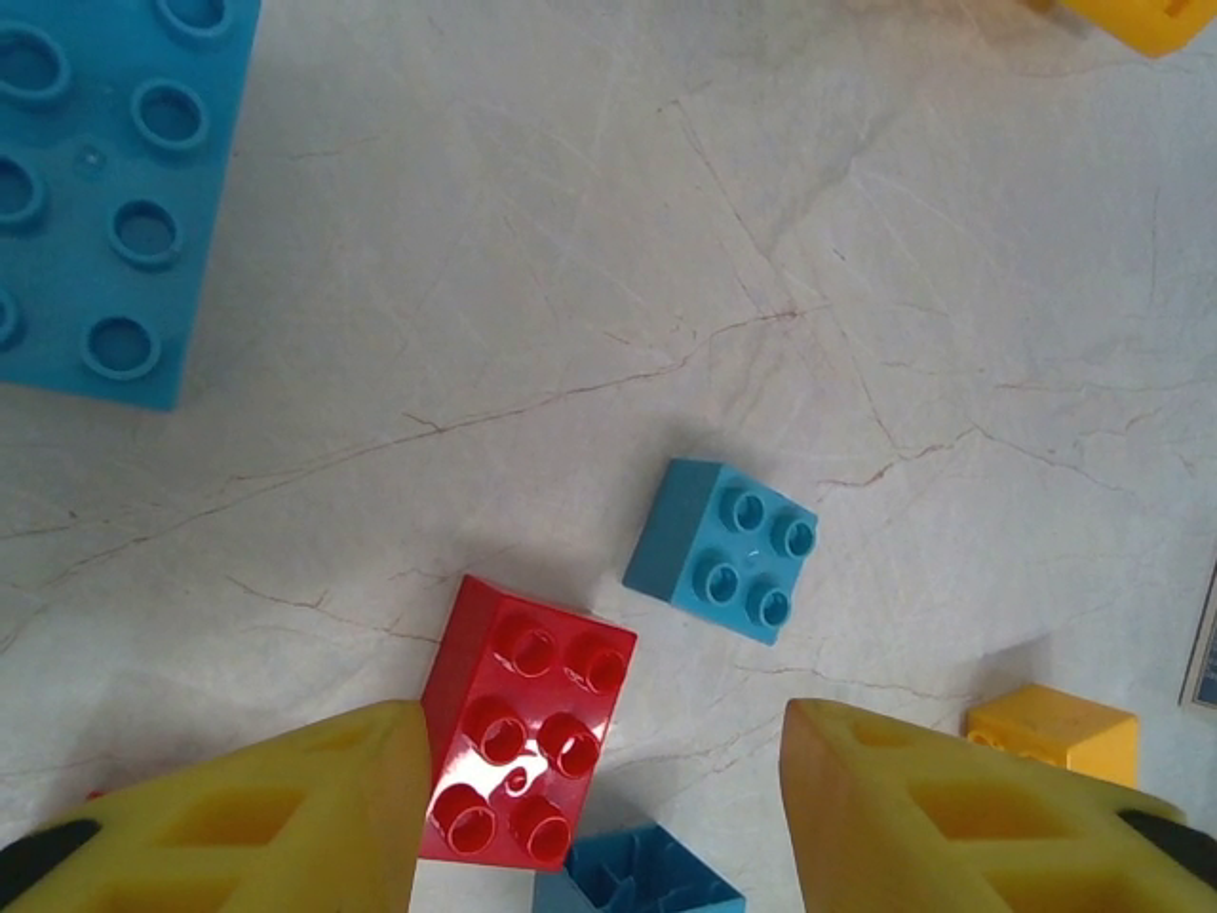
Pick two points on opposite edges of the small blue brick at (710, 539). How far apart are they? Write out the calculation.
True size ≈ 3.6 cm
Opposite edges: (648, 514), (798, 575)
Apparent size = √((798 - 648)² + (575 - 514)²) = 162 px
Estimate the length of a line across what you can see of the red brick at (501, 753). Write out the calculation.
True size ≈ 4.7 cm
Opposite edges: (466, 861), (551, 605)
Apparent size = √((551 - 466)² + (861 - 605)²) = 270 px
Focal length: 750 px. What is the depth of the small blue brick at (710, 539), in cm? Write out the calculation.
Distance from the camera = focal length · true size / apparent size = 750 · 3.6 / 162 = 16.7 cm
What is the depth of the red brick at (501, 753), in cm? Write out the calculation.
Distance from the camera = focal length · true size / apparent size = 750 · 4.7 / 270 = 13.1 cm
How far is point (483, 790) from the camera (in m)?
0.133
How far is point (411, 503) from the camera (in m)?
0.143
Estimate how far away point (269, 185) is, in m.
0.128
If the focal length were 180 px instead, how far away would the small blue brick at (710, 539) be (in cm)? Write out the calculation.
Distance from the camera = focal length · true size / apparent size = 180 · 3.6 / 162 = 4.0 cm
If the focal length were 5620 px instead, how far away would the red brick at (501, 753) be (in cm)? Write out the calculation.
Distance from the camera = focal length · true size / apparent size = 5620 · 4.7 / 270 = 97.8 cm
